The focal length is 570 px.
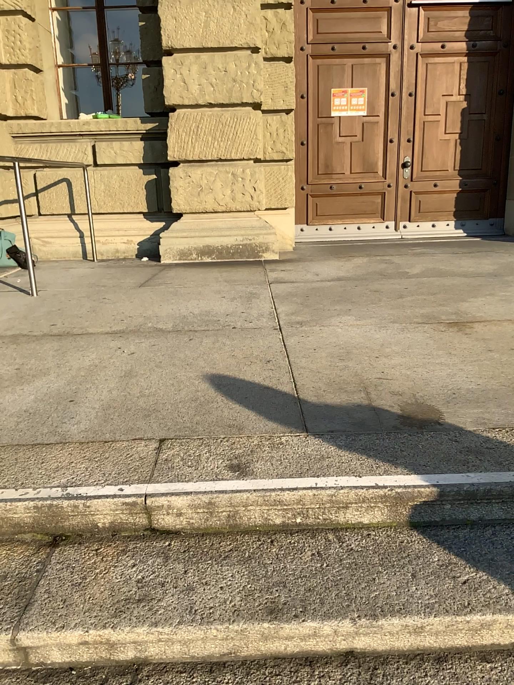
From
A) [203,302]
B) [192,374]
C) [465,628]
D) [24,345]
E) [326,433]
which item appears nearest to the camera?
[465,628]

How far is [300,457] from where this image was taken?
1713mm

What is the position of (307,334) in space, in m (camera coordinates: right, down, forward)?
(0.28, 0.00, 3.04)

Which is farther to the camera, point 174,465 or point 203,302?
point 203,302

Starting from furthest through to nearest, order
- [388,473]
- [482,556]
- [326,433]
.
[326,433] > [388,473] > [482,556]

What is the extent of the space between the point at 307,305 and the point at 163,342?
44.0 inches

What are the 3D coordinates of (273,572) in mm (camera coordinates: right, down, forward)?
(43, 594, 1420)

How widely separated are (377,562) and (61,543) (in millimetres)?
853

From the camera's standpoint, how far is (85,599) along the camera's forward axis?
1.35 meters

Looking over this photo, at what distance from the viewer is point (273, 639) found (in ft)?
4.21

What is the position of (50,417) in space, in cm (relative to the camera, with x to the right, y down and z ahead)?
(-74, 30, 206)

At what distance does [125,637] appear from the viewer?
126 centimetres

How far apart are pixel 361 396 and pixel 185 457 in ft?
2.59

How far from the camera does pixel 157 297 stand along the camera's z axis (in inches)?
158

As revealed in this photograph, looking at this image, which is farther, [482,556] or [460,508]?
[460,508]

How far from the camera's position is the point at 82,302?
12.9ft

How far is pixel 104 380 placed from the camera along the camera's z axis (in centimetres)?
244

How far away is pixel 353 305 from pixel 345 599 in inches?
97.8

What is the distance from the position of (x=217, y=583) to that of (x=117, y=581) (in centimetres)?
25

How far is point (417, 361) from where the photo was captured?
2559 mm

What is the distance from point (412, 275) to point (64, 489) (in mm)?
3457

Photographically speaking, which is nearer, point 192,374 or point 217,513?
point 217,513

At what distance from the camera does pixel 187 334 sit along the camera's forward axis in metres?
3.09
